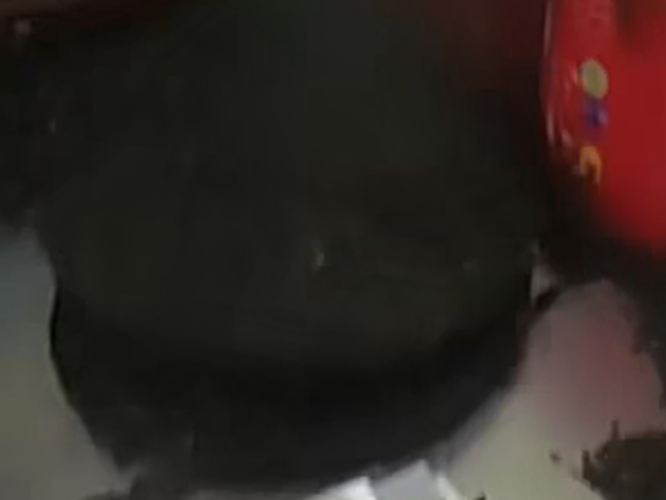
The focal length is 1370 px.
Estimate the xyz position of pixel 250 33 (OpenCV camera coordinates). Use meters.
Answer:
(-0.039, -0.105, 0.669)

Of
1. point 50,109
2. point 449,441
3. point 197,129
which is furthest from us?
point 50,109

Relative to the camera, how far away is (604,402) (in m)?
0.561

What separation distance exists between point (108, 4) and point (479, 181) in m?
0.226

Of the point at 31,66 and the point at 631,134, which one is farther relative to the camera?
the point at 31,66

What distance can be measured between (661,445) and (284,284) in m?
0.163

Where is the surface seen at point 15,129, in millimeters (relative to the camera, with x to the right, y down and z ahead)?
(-148, -58, 670)

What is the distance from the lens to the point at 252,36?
668 millimetres

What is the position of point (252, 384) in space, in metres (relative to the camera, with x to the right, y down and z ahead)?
(-0.030, 0.051, 0.539)

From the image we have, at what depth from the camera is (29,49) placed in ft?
2.276

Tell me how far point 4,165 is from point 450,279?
23.8 cm

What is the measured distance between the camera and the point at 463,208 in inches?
22.92

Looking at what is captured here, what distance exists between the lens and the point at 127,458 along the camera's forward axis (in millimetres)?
545

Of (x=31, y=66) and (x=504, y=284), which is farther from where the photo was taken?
(x=31, y=66)

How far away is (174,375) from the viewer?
1.790 feet

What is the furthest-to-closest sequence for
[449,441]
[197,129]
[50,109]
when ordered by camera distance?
[50,109]
[197,129]
[449,441]

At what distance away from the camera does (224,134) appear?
0.605m

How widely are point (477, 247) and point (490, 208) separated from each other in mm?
34

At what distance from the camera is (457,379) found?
0.547 m

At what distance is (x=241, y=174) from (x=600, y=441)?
0.609ft

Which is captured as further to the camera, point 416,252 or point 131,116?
point 131,116

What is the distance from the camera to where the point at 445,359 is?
0.533 metres

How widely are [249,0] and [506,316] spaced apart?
0.228m
